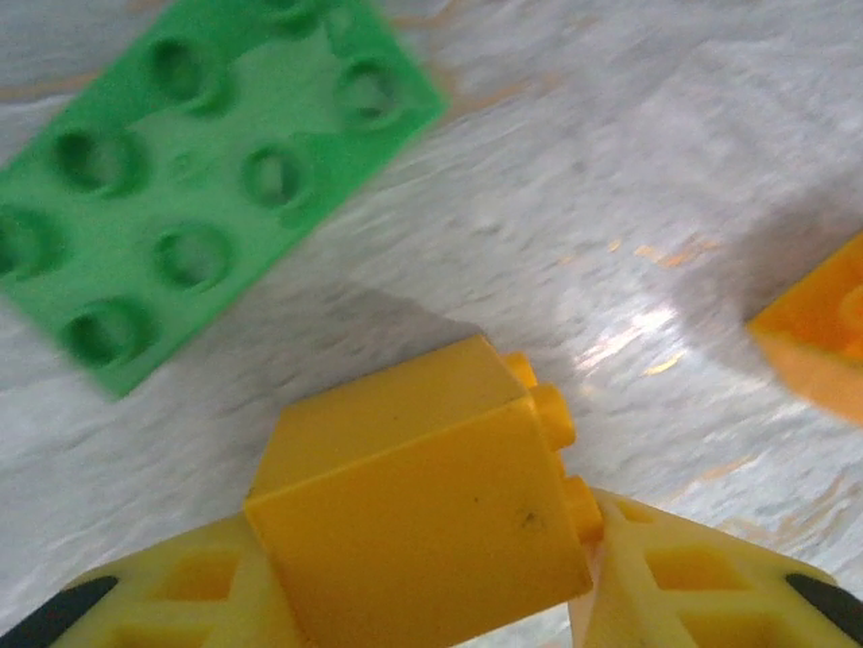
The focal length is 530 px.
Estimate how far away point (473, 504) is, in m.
0.068
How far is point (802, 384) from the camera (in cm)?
9.9
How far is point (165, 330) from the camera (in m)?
0.073
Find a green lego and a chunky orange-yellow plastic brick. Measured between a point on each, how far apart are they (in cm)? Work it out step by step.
Green lego: at (250, 114), depth ~ 6.8 cm
Chunky orange-yellow plastic brick: at (418, 519), depth ~ 6.7 cm
Offset across the image ~ 5.7 cm
Depth offset = 6.8 - 6.7 = 0.1 cm
Distance = sqrt(offset across the image**2 + depth offset**2) = sqrt(5.7**2 + 0.1**2) = 5.7 cm
